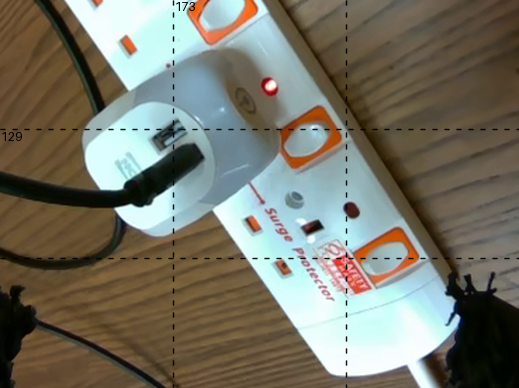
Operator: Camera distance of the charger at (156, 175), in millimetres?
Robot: 126mm.
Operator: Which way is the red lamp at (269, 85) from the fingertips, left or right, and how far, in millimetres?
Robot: 9mm right.
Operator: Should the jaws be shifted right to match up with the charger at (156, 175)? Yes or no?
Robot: No.
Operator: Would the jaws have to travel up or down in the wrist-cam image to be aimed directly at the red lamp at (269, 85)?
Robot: Up.
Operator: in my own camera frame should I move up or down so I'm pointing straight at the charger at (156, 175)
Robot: Up.
